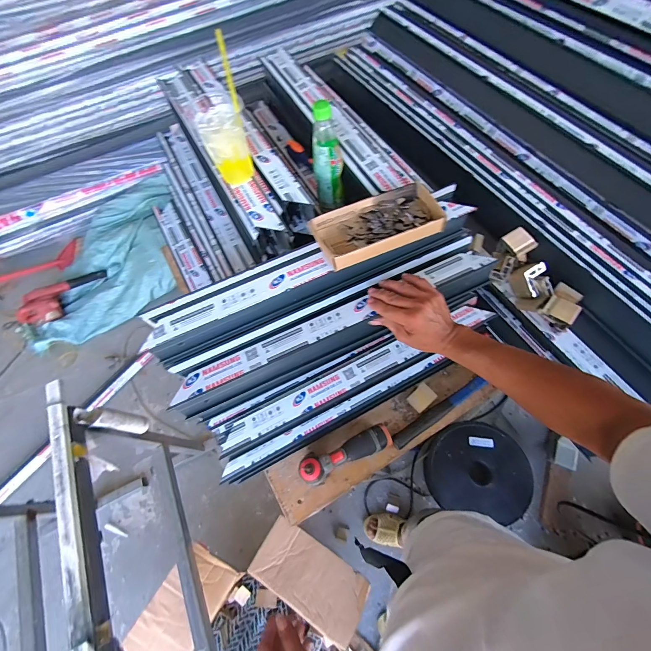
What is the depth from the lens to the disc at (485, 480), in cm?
123.2
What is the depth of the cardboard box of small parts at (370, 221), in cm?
53.9
